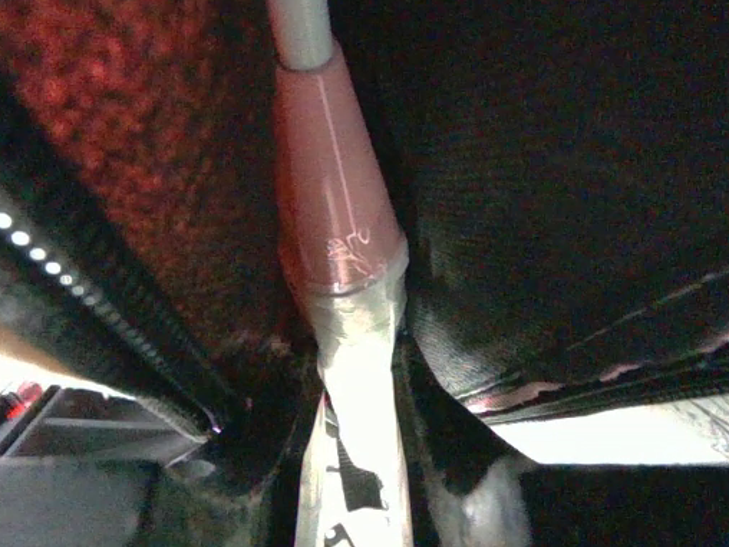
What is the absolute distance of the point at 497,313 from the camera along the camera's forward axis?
0.12 metres

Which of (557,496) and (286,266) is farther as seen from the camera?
(286,266)

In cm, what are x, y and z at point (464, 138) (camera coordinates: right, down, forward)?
(1.5, -2.1, 9.4)

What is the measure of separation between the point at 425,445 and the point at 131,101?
0.05 meters

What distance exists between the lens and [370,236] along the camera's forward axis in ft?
0.34

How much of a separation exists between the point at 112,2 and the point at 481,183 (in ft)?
0.20

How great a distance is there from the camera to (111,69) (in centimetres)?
6.0

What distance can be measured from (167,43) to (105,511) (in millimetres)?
49

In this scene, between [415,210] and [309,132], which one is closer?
[309,132]

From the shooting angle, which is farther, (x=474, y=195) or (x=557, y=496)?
(x=474, y=195)

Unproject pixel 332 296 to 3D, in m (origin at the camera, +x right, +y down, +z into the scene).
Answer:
(-0.006, 0.004, 0.109)

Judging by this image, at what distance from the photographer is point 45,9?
0.05m

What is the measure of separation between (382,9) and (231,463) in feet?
0.20

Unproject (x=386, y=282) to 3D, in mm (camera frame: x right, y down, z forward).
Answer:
(4, 1, 110)

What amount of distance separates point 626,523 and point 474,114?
6.9 centimetres

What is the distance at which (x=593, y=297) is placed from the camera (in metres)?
0.10

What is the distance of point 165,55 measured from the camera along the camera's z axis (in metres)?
0.07

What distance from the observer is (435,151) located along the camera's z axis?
0.10m

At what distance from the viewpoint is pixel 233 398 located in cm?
10.1

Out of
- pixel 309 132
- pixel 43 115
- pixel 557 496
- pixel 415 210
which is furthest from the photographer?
pixel 415 210

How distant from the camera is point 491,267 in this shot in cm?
11.1

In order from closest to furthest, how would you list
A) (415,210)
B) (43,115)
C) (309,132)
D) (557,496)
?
(557,496) < (43,115) < (309,132) < (415,210)

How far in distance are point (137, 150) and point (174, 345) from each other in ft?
0.09
